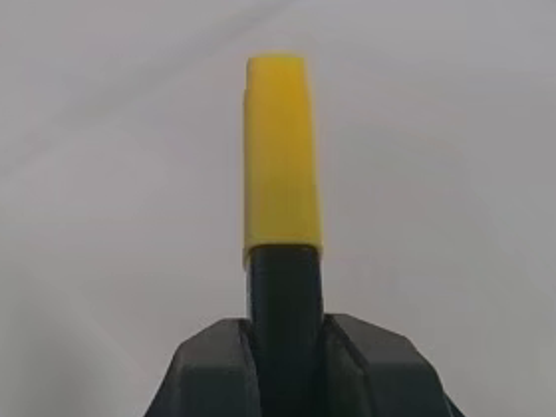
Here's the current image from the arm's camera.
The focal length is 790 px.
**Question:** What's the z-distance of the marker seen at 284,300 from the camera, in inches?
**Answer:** Roughly 3.6 in.

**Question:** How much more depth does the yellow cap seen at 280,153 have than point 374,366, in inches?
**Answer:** Roughly 1.2 in.

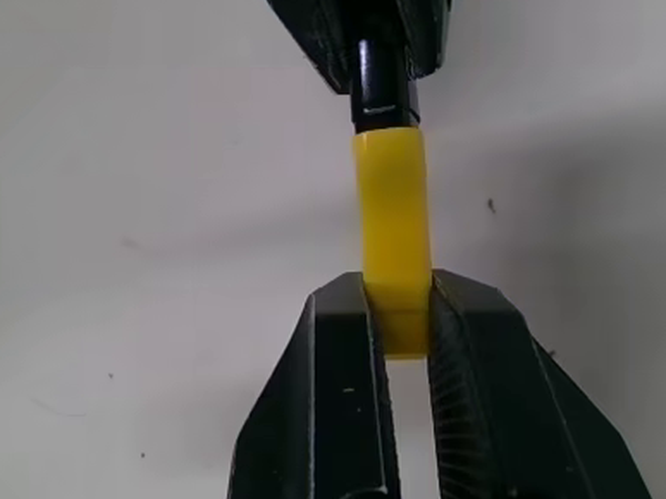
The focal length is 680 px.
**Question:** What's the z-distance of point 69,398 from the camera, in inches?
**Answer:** Roughly 5.6 in.

